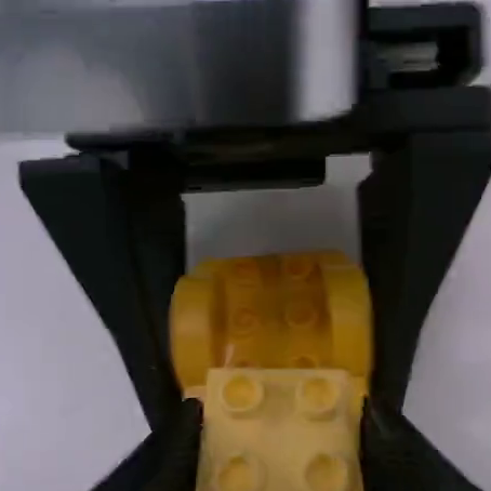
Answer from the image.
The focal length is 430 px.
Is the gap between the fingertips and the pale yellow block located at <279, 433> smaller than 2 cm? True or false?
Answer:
True.
